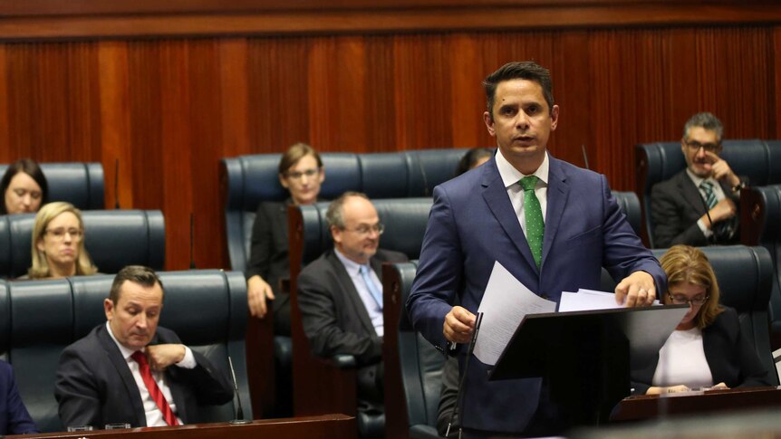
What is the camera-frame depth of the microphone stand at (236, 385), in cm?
923.1
